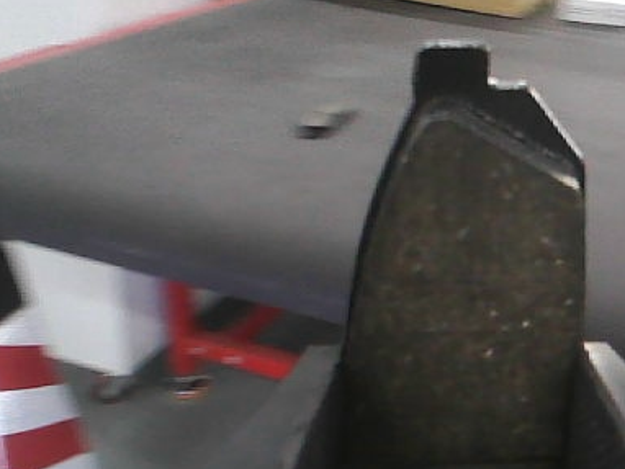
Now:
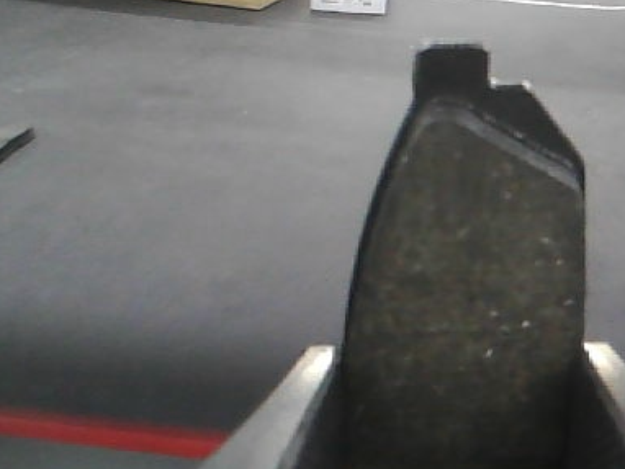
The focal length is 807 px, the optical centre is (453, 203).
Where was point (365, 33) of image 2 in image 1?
[614, 44]
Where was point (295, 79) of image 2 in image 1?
[557, 81]
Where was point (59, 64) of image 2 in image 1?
[359, 56]
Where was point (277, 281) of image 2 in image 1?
hidden
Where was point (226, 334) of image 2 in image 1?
hidden
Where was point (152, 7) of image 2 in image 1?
[424, 11]
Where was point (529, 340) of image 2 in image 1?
moved
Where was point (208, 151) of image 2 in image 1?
hidden
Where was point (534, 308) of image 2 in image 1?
moved
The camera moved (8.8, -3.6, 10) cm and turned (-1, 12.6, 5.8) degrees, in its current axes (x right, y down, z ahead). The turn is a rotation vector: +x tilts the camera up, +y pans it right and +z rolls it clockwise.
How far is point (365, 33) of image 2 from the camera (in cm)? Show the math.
In image 1: (614, 44)
Lens distortion: small
With the camera's turn undone = (614, 44) rotated by (1, -12.6, -5.8) degrees = (418, 26)
Shift in x = 418 - 365 = 53 px
Pixels from centre = 418 - 453 = -35 px
Depth = (focal length · move right - pixels from centre · move ahead) / shift = (807 · 8.8 - (-35) · 10) / 53 = (7101.6 - (-350)) / 53 = 7451.6 / 53 = 140.6 cm
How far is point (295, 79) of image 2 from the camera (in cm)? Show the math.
In image 1: (557, 81)
Lens distortion: small
With the camera's turn undone = (557, 81) rotated by (1, -12.6, -5.8) degrees = (365, 66)
Shift in x = 365 - 295 = 70 px
Pixels from centre = 365 - 453 = -88 px
Depth = (focal length · move right - pixels from centre · move ahead) / shift = (807 · 8.8 - (-88) · 10) / 70 = (7101.6 - (-880)) / 70 = 7981.6 / 70 = 114.0 cm
